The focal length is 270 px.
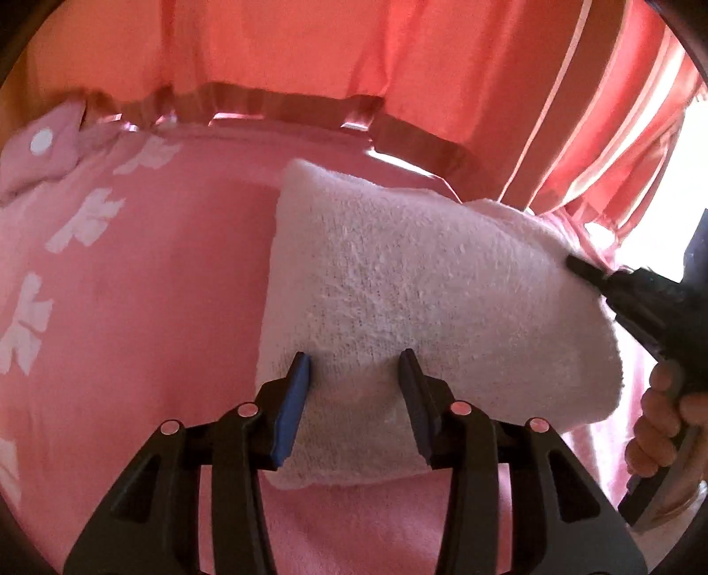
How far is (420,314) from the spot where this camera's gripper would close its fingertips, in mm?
42

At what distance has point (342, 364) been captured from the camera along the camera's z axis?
0.406ft

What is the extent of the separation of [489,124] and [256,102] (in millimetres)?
352

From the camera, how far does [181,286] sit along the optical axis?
0.178 meters

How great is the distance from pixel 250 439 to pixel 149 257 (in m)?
0.198

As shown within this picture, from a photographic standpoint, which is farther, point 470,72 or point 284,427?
point 470,72

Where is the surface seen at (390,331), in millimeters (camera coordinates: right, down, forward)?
(18, 21, 133)

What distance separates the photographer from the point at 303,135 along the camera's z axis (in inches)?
14.87

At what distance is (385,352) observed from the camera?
0.422ft

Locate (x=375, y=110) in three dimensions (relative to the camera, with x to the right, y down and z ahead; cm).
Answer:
(3.8, -29.8, 38.8)

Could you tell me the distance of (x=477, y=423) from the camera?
68mm

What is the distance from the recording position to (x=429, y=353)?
0.442ft

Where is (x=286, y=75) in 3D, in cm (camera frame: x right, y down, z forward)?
(-9.5, -30.6, 29.6)

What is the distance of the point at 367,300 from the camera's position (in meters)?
0.137

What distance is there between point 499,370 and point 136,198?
0.363 meters

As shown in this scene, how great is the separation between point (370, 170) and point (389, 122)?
0.095m

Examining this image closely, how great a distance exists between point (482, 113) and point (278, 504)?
0.483 m

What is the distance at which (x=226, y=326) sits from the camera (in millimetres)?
171

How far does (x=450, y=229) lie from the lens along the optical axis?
0.163 metres

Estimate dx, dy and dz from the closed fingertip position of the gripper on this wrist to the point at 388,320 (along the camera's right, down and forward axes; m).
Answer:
(0.018, -0.019, 0.005)

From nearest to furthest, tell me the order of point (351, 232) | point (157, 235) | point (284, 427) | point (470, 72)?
point (284, 427) → point (351, 232) → point (157, 235) → point (470, 72)

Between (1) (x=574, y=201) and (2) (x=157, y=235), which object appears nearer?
(2) (x=157, y=235)

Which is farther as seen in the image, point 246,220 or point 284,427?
point 246,220

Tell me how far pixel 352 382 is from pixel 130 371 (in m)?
0.146

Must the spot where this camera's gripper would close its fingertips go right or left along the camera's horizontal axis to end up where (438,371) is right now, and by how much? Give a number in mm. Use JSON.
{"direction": "right", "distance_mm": 45}

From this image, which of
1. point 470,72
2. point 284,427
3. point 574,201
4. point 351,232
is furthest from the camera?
point 574,201

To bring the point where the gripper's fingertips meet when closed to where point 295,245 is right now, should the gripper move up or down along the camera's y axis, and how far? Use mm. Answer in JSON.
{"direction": "up", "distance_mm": 59}
